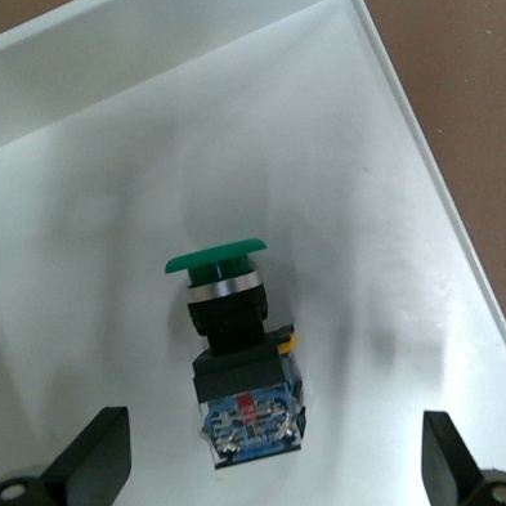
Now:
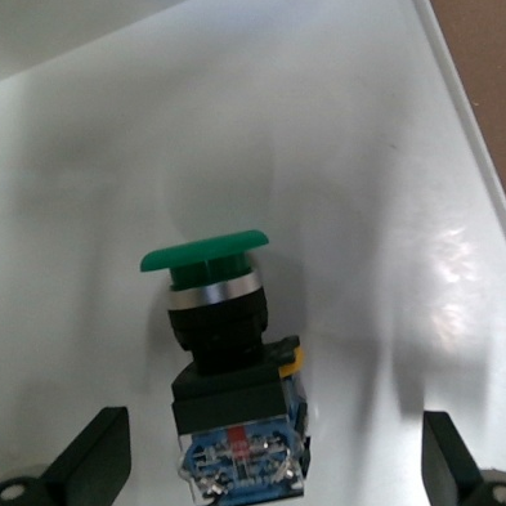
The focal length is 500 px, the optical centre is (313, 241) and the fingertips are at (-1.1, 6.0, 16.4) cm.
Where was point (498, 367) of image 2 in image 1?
[456, 344]
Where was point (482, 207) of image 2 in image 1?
[438, 216]
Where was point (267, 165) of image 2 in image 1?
[262, 186]
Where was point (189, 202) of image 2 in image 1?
[200, 218]
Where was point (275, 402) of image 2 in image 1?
[276, 373]
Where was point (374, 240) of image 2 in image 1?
[351, 244]
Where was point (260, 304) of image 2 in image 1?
[261, 297]
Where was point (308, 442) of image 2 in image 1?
[303, 410]
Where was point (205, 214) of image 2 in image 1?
[213, 227]
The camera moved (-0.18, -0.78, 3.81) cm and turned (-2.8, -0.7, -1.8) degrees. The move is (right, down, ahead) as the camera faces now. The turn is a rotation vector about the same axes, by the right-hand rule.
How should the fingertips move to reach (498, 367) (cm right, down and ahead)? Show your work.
In image 1: (456, 344)
Lens distortion: small
With the camera's turn undone = (456, 344) rotated by (2.8, 0.7, 1.8) degrees = (458, 324)
Shift in y = 324 − 367 = -43 px
Pixels from centre = 324 − 241 = 83 px
Depth = (focal length × move down − pixels from centre × move ahead) / shift = (500 × (-0.78) − 83 × 3.81) / (-43) = (-390 − 316.23) / (-43) = -706.23 / (-43) = 16.4 cm
Right of the camera = (x − centre x) × depth / focal length = (498 − 313) × 16.4 / 500 = 6.1 cm
Down from the camera = (y − centre y) × depth / focal length = (367 − 241) × 16.4 / 500 = 4.1 cm
Offset = (right, down, depth) − fingertips = (6.1, 4.1, 16.4) − (-1.1, 6.0, 16.4) = (7.2, -1.9, 0.0) cm
If I closed now, would that point be between the fingertips? no
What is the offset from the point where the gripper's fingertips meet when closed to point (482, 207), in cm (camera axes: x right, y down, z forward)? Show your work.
In image 1: (438, 216)
Lens distortion: small
With the camera's turn undone = (438, 216) rotated by (2.8, 0.7, 1.8) degrees = (446, 195)
Shift in x = 446 − 482 = -36 px
Pixels from centre = 446 − 313 = 133 px
Depth = (focal length × move right − pixels from centre × move ahead) / shift = (500 × (-0.18) − 133 × 3.81) / (-36) = (-90 − 506.73) / (-36) = -596.73 / (-36) = 16.6 cm
Right of the camera = (x − centre x) × depth / focal length = (482 − 313) × 16.6 / 500 = 5.6 cm
Down from the camera = (y − centre y) × depth / focal length = (207 − 241) × 16.6 / 500 = -1.1 cm
Offset = (right, down, depth) − fingertips = (5.6, -1.1, 16.6) − (-1.1, 6.0, 16.4) = (6.7, -7.1, 0.2) cm
If I closed now, would that point be between the fingertips? no
